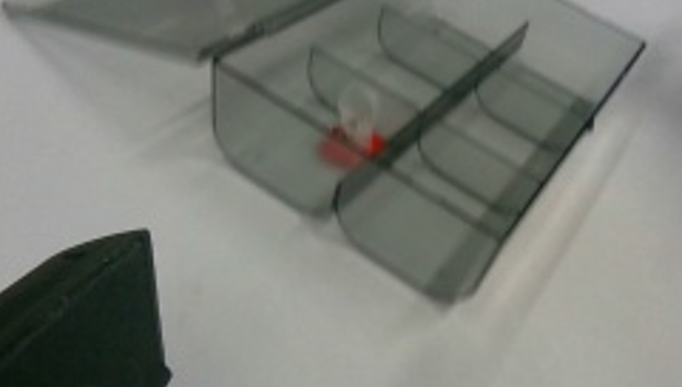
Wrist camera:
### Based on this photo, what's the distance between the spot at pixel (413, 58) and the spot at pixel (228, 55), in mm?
123 mm.

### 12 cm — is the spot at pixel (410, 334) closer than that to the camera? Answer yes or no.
No.

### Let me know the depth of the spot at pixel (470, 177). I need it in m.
0.271 m.

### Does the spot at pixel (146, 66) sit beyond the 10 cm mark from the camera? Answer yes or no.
Yes.

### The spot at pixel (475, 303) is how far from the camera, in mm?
227 mm.

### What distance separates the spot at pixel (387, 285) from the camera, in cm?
22.6 cm.

